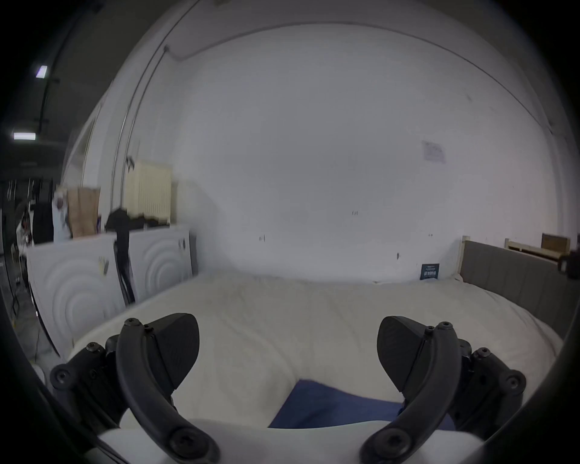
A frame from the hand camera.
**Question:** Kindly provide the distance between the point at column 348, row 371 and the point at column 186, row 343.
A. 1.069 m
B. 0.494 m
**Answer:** B

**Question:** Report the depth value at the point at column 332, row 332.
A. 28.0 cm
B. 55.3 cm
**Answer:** B

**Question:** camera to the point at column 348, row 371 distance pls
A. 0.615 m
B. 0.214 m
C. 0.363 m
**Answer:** C

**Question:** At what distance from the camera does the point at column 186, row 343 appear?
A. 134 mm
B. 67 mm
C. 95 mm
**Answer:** B

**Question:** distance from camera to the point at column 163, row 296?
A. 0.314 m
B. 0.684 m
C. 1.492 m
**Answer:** B

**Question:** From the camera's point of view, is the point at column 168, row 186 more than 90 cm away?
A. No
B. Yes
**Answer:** B

